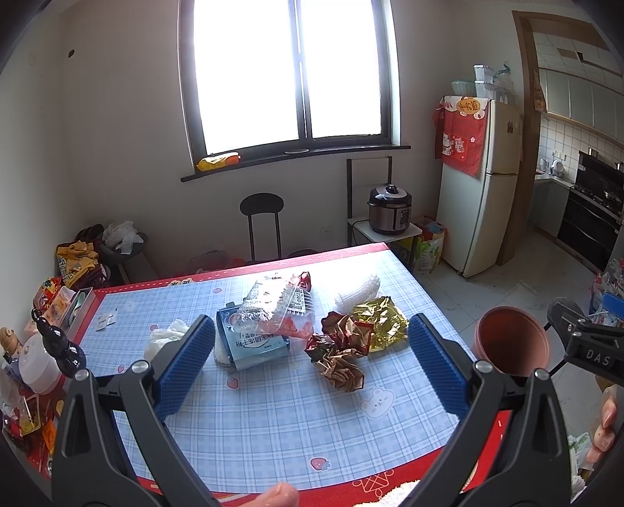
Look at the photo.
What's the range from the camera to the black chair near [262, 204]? Depth: 4.2ft.
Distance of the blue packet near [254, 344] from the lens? 1.5ft from the camera.
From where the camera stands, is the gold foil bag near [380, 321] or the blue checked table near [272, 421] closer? The blue checked table, by the look of it.
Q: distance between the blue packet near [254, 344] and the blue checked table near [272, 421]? Straight line: 0.5ft.
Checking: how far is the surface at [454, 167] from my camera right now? It's about 4.8ft away.
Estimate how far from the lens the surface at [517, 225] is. Maybe 5.0ft.
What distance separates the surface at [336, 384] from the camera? Close to 1.2ft.
